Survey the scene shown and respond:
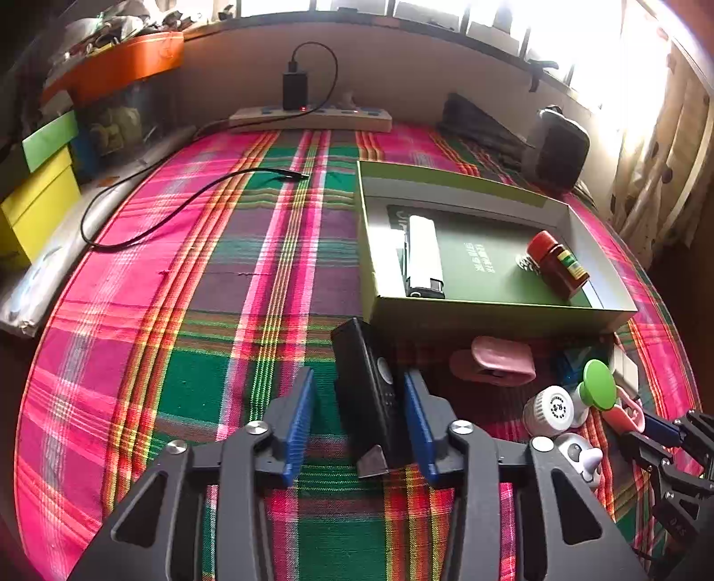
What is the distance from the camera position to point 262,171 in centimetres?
24.8

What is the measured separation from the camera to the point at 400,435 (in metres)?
0.095

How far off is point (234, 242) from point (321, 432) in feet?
0.466

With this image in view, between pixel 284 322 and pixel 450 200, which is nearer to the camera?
pixel 284 322

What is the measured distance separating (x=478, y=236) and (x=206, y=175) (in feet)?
0.916

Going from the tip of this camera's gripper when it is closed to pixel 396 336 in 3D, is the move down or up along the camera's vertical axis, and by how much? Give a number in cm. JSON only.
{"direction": "up", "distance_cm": 1.8}

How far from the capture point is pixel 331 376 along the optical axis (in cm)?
13.1

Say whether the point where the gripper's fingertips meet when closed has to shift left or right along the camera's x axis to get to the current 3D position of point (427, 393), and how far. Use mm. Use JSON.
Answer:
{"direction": "right", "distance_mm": 26}

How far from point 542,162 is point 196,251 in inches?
18.29

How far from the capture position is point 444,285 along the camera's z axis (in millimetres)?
173

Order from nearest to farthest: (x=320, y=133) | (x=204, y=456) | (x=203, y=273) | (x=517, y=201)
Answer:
(x=204, y=456)
(x=203, y=273)
(x=517, y=201)
(x=320, y=133)

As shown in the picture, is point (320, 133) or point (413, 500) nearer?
point (413, 500)

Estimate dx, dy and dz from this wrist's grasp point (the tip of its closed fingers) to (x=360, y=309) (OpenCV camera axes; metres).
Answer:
(0.003, -0.031, 0.025)

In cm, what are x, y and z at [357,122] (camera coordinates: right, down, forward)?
(0.2, -27.8, 35.7)

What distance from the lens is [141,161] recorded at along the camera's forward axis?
0.933 feet

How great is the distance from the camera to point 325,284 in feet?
0.541

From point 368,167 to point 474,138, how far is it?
37.3cm

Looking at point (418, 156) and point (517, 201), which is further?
point (418, 156)

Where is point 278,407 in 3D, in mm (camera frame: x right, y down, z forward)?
(-27, 36, 89)

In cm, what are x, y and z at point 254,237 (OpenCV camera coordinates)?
(-7.4, -4.8, 18.6)

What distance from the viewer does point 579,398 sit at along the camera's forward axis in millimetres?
116

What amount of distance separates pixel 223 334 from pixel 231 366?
0.020 meters

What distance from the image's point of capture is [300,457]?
0.079 metres

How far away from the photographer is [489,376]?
12.4 cm

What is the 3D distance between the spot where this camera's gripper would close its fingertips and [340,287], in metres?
0.057

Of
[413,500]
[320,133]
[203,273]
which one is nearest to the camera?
[413,500]

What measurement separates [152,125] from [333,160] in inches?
14.44
